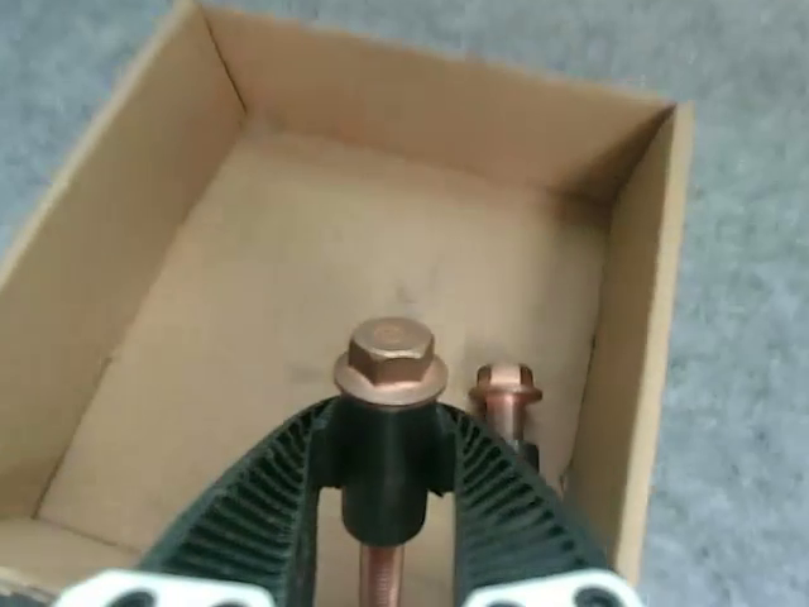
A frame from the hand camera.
Operator: With respect to the box at x=282, y=182, what is the relative position of the bolt at x=392, y=367 along the camera's left/right, up/down and forward/back axes?
Robot: 45 millimetres to the right / 55 millimetres down / 110 millimetres back.
Operator: Does the bolt at x=392, y=367 have a width smaller than 8 millimetres?
Robot: No.
